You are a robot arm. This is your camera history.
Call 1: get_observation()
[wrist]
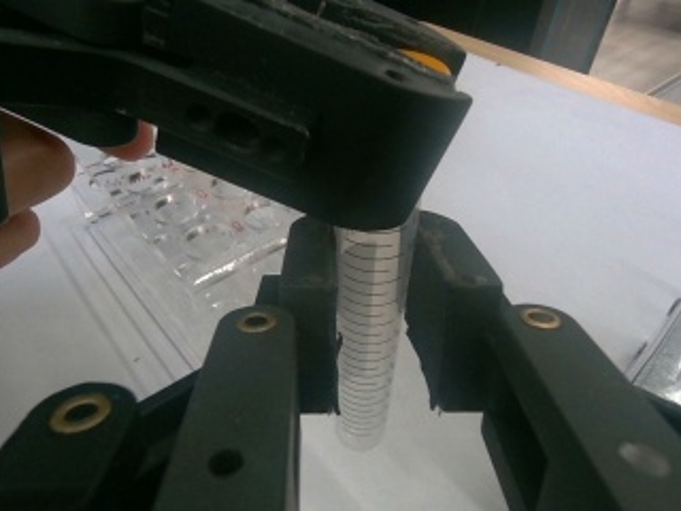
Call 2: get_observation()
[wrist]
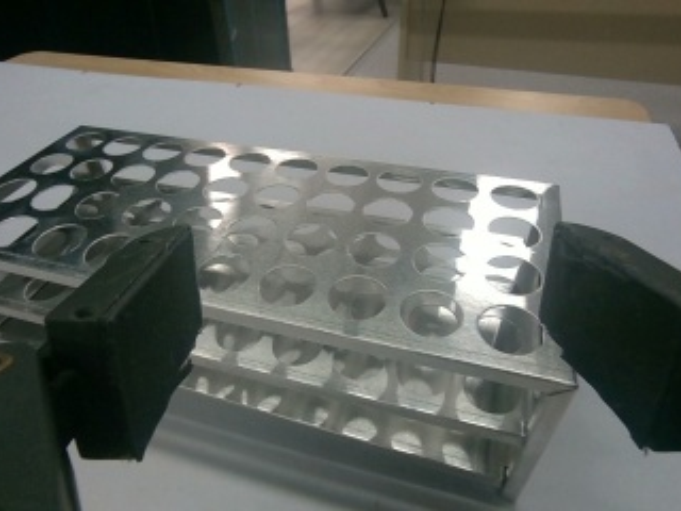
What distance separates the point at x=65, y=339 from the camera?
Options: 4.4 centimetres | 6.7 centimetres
6.7 centimetres
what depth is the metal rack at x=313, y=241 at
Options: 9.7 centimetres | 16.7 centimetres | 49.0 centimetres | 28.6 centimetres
16.7 centimetres
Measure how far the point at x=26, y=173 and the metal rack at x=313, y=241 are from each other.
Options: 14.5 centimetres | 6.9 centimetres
14.5 centimetres
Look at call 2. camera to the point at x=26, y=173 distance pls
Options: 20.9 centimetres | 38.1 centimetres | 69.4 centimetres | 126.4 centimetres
20.9 centimetres
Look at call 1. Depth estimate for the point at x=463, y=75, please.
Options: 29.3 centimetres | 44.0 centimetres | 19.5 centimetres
44.0 centimetres
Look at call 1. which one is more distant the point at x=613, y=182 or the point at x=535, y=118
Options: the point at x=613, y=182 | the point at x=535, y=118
the point at x=535, y=118
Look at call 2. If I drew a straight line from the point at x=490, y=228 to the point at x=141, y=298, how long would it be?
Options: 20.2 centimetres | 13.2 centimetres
13.2 centimetres
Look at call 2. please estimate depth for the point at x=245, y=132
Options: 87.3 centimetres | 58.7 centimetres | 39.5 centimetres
39.5 centimetres
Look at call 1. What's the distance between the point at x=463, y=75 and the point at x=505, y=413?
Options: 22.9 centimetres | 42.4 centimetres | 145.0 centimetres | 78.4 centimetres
42.4 centimetres
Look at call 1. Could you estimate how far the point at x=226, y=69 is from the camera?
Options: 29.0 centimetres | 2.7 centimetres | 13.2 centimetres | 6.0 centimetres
6.0 centimetres
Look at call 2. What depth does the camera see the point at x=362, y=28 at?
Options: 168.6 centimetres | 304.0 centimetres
304.0 centimetres
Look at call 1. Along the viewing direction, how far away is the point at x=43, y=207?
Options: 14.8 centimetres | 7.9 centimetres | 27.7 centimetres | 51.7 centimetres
27.7 centimetres
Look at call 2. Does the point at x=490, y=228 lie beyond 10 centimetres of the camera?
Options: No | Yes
Yes
